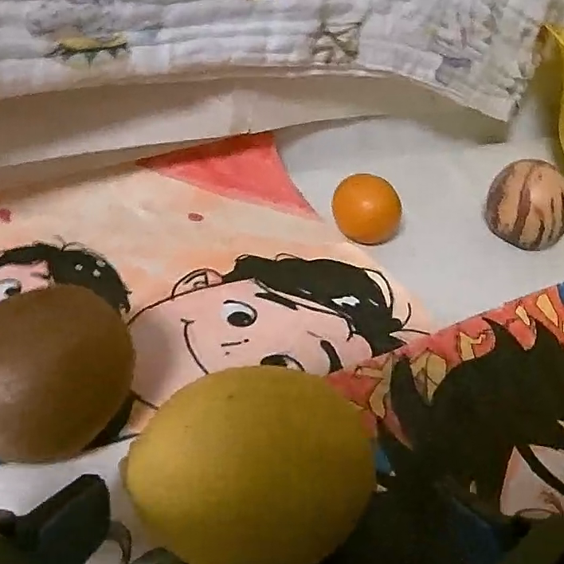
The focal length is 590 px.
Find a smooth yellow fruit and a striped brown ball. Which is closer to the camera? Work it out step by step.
Smooth yellow fruit: at (248, 476), depth ~ 12.8 cm
Striped brown ball: at (531, 196), depth ~ 27.4 cm
Compare the depths: 12.8 < 27.4
Closer: smooth yellow fruit
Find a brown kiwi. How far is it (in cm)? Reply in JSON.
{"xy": [36, 376], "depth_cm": 15.7}
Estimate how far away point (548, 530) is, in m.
0.097
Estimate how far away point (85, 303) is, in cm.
17.5
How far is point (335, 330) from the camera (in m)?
0.238
